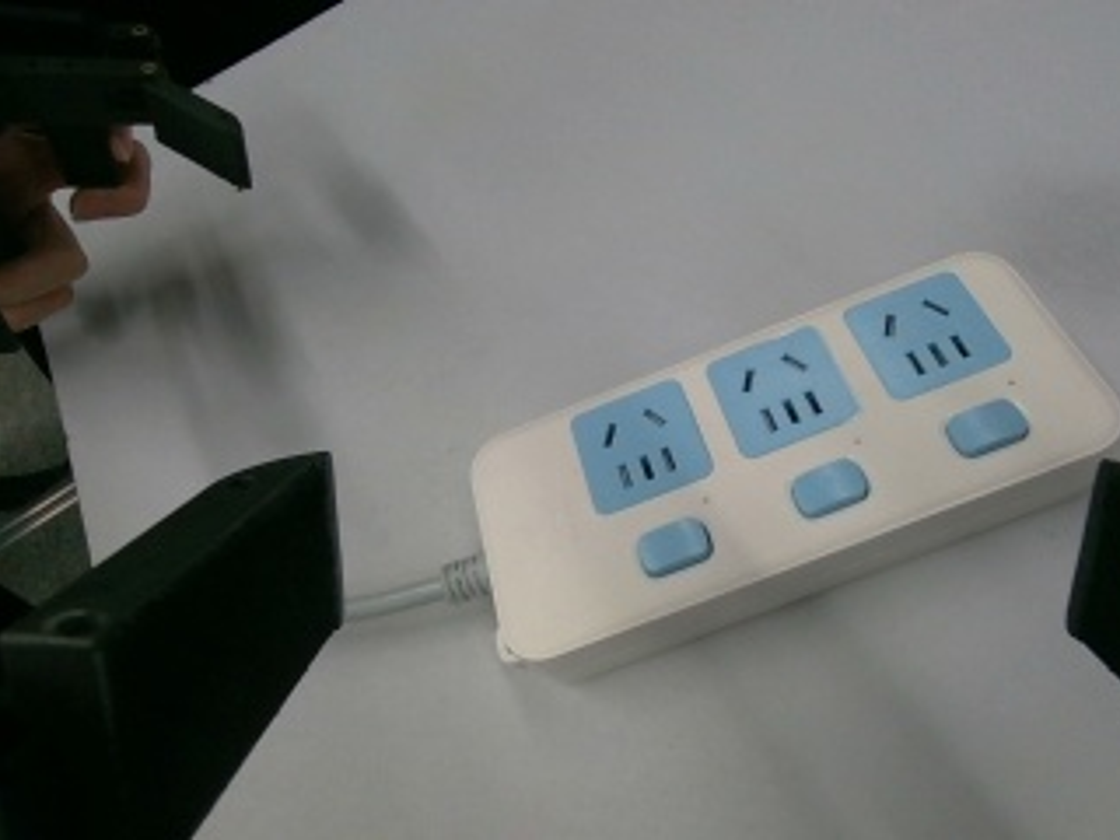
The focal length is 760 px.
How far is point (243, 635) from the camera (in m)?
0.073
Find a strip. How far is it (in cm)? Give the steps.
Position in the image: (792, 460)
Opposite edges: (411, 604), (1079, 350)
Span in pixels = √((1079 − 411)² + (604 − 350)²) = 715 px
Actual span ≈ 19.5 cm
Depth = focal length × actual span ÷ span in pixels = 760 × 19.5 ÷ 715 = 20.7 cm
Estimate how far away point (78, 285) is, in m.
0.382
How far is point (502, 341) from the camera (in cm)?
28.8
